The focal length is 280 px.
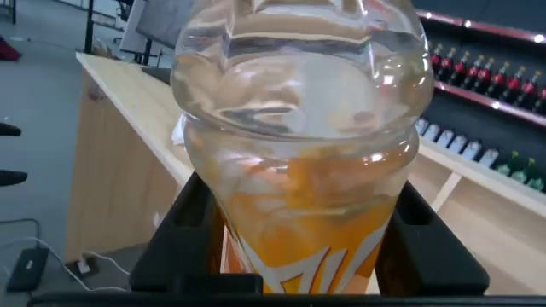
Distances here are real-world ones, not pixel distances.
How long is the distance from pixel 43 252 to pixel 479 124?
259.1cm

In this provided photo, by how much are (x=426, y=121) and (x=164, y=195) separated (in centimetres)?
190.5

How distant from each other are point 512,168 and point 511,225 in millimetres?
1459

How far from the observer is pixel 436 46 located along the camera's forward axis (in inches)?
76.61

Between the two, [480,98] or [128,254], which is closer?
[128,254]

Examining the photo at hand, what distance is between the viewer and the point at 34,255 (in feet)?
4.031

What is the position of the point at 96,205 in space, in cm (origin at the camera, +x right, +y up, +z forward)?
(-77.9, -23.5, 124.6)

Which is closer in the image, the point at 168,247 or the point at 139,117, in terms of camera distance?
the point at 168,247

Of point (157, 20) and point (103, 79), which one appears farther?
point (157, 20)

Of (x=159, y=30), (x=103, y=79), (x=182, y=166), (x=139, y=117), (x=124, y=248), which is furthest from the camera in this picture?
(x=124, y=248)

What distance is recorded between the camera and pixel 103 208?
127.1 centimetres

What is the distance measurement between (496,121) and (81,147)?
7.685ft

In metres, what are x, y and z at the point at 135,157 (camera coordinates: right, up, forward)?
(-0.607, -0.018, 1.246)

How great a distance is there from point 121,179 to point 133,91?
553 millimetres

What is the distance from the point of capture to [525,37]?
5.316ft

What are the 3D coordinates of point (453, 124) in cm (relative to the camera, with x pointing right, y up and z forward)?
(129.7, 20.9, 199.8)

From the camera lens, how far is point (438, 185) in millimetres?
664

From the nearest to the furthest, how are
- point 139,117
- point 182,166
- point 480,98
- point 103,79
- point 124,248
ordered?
point 182,166, point 139,117, point 103,79, point 124,248, point 480,98

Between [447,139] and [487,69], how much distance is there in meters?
0.496

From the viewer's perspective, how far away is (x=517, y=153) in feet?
5.799

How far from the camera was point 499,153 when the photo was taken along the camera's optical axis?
5.802 feet

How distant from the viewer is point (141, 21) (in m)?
1.116

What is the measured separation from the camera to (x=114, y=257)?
141.4cm
